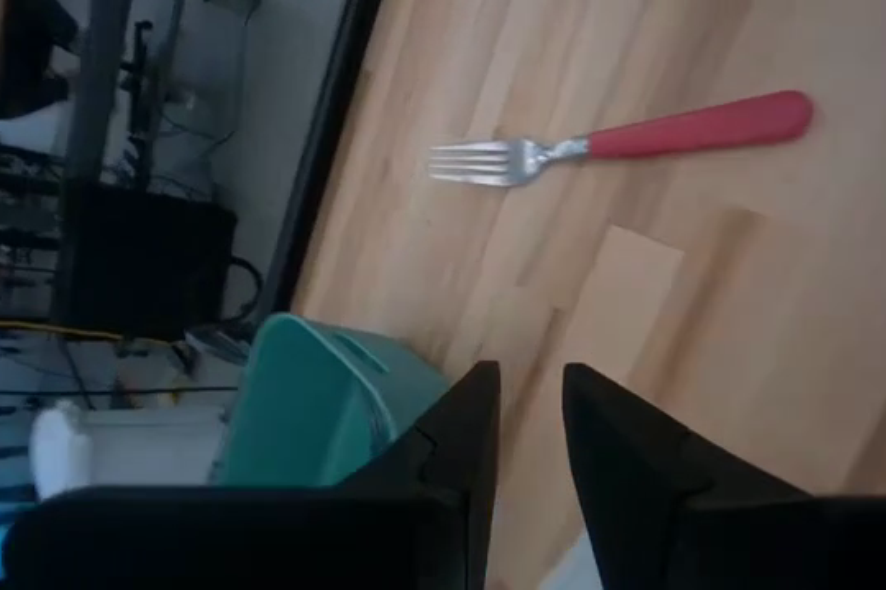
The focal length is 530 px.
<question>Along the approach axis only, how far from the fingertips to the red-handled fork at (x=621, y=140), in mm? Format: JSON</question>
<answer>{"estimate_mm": 175}</answer>
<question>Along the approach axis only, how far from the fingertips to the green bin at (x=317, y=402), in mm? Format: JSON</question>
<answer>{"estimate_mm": 228}</answer>
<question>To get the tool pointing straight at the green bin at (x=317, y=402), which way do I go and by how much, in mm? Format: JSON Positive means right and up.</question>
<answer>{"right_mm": -132, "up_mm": -139}</answer>
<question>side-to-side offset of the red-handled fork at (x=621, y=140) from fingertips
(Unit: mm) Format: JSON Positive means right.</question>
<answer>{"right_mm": 53}</answer>
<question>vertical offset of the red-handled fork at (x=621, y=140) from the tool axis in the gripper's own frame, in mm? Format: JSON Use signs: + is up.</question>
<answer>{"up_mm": 40}</answer>
